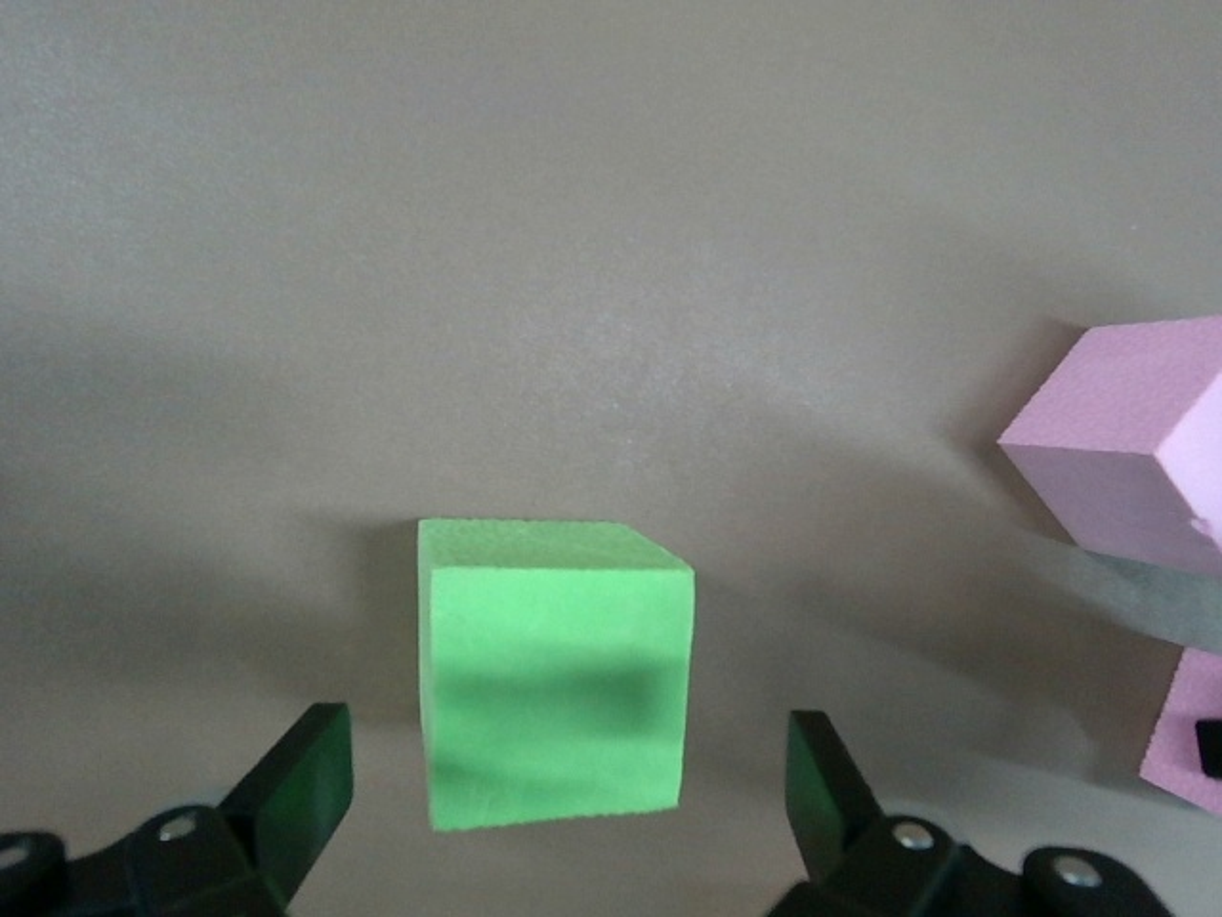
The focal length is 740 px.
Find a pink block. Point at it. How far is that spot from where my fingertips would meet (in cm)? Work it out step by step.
Where the fingertips would meet: pixel (570, 746), depth ≈ 16.4 cm
Pink block: pixel (1117, 440), depth ≈ 22.6 cm
Forward = object depth − fingertip depth = 22.6 − 16.4 = 6.2 cm
Right of the fingertips ≈ 16.5 cm
Down from the fingertips ≈ -7.0 cm
Total distance = √(forward² + right² + down²) = √(6.2² + 16.5² + (-7.0)²) = 19.0 cm
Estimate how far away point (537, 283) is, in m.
0.212
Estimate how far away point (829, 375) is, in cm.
24.4
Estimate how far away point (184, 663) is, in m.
0.194
